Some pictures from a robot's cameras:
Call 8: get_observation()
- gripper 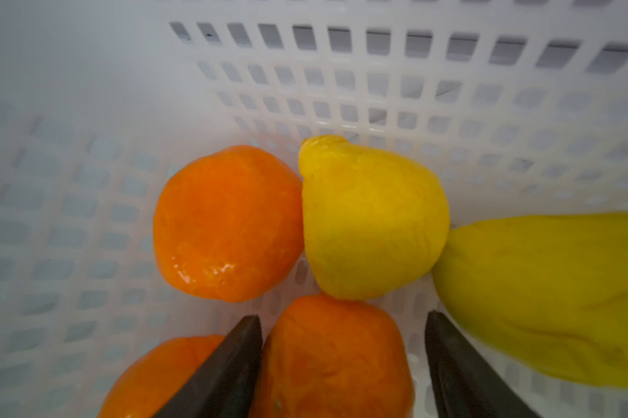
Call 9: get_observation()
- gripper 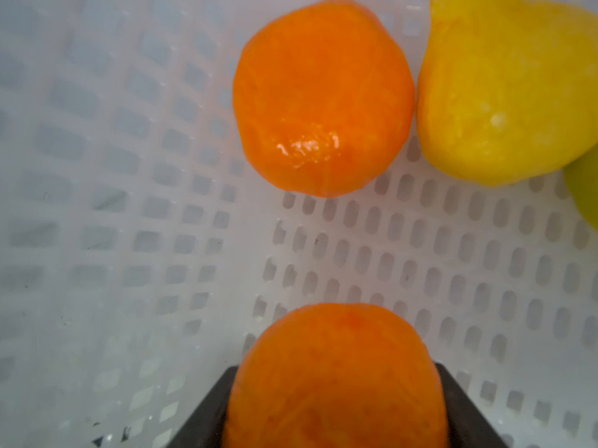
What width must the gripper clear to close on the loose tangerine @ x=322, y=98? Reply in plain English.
The loose tangerine @ x=322, y=98 has a width of 5.6 cm.
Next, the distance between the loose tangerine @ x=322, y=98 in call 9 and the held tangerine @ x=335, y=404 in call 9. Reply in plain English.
Straight-line distance, the loose tangerine @ x=322, y=98 in call 9 to the held tangerine @ x=335, y=404 in call 9: 7.1 cm.
